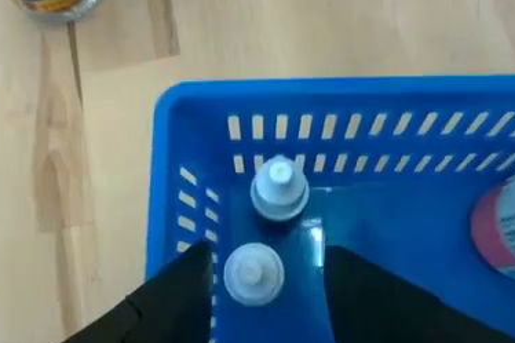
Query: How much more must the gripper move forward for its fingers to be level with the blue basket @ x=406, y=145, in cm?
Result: 3.8 cm
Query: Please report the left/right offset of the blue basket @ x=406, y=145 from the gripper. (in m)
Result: 0.045 m to the right
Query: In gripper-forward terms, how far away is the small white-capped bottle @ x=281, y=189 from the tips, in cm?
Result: 1.7 cm
